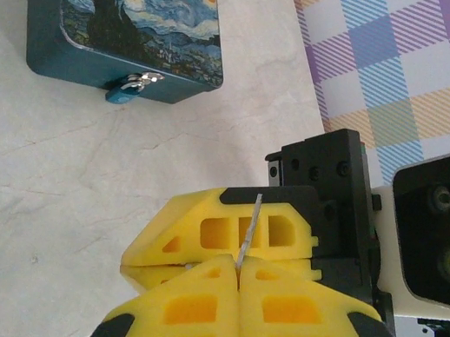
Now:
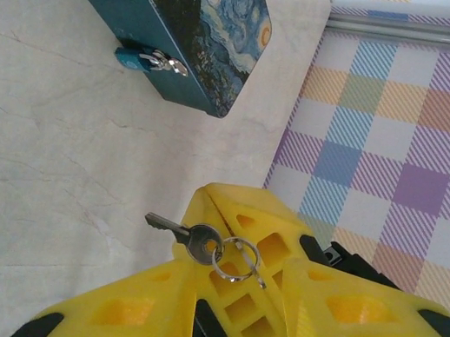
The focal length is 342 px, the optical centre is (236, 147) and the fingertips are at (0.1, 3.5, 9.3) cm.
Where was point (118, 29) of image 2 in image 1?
[94, 82]
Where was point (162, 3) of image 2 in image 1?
[97, 42]
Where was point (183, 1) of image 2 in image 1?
[112, 27]
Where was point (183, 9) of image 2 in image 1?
[118, 33]
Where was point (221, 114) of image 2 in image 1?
[218, 83]
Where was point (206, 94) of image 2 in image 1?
[190, 78]
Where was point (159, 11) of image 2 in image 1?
[99, 50]
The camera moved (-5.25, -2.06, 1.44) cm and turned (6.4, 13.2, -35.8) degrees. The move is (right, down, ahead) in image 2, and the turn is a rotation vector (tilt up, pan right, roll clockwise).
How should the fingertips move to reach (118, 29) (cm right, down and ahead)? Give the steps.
Match in image 1: (94, 82)
Lens distortion: small
Corrected for the turn = (94, 82) rotated by (-6.4, -13.2, 35.8) degrees = (64, 13)
Shift in x = 64 − 118 = -54 px
Pixels from centre = 64 − 236 = -172 px
Depth = (focal length × move right − pixels from centre × move ahead) ÷ shift = (342 × (-5.25) − (-172) × 1.44) ÷ (-54) = (-1795.5 − (-247.68)) ÷ (-54) = -1547.82 ÷ (-54) = 28.7 cm
Right of the camera = (x − centre x) × depth ÷ focal length = (118 − 236) × 28.7 ÷ 342 = -9.9 cm
Down from the camera = (y − centre y) × depth ÷ focal length = (29 − 147) × 28.7 ÷ 342 = -9.9 cm
From the fingertips = (right, down, depth) − fingertips = (-9.9, -9.9, 28.7) − (0.1, 3.5, 9.3) = (-10.0, -13.4, 19.4) cm
Between the fingers? no
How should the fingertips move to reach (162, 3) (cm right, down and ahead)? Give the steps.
Match in image 1: (97, 42)
Lens distortion: small
Corrected for the turn = (97, 42) rotated by (-6.4, -13.2, 35.8) degrees = (94, -17)
Shift in x = 94 − 162 = -68 px
Pixels from centre = 94 − 236 = -142 px
Depth = (focal length × move right − pixels from centre × move ahead) ÷ shift = (342 × (-5.25) − (-142) × 1.44) ÷ (-68) = (-1795.5 − (-204.48)) ÷ (-68) = -1591.02 ÷ (-68) = 23.4 cm
Right of the camera = (x − centre x) × depth ÷ focal length = (162 − 236) × 23.4 ÷ 342 = -5.1 cm
Down from the camera = (y − centre y) × depth ÷ focal length = (3 − 147) × 23.4 ÷ 342 = -9.9 cm
From the fingertips = (right, down, depth) − fingertips = (-5.1, -9.9, 23.4) − (0.1, 3.5, 9.3) = (-5.2, -13.4, 14.1) cm
Between the fingers? no
